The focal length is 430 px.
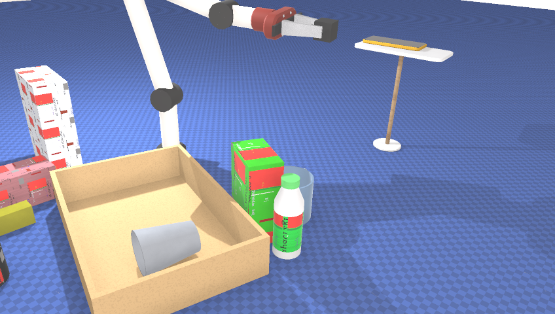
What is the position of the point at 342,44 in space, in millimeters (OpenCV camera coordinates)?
(349, -606, 2312)

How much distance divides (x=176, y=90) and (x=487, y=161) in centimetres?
78.7

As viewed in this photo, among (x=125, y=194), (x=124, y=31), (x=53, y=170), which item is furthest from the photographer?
(x=124, y=31)

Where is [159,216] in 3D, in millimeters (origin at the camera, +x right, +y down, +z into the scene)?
(-226, 113, 824)

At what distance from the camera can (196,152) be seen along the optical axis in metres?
1.08

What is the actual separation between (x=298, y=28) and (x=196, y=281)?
1.599 feet

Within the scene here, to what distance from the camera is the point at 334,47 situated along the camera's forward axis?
2.23 meters

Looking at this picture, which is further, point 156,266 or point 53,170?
point 53,170

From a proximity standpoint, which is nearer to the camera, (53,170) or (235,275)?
(235,275)

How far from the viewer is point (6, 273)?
65.6cm

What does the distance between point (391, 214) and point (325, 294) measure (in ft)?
0.90

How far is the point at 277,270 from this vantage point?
0.70 m

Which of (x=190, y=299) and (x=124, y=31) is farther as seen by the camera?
(x=124, y=31)

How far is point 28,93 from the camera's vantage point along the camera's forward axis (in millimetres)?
887

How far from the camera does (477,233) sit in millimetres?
816

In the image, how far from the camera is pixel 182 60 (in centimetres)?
188.5

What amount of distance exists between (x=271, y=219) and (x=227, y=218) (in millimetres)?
86

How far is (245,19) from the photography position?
86.0 centimetres

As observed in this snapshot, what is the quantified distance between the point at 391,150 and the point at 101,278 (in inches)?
29.78

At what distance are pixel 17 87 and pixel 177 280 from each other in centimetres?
122.7

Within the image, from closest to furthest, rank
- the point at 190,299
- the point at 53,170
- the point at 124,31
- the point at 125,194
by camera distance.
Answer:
the point at 190,299 → the point at 53,170 → the point at 125,194 → the point at 124,31

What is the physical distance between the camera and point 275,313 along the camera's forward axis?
0.62m

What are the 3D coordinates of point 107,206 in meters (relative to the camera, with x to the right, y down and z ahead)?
(-0.335, 0.097, 0.847)
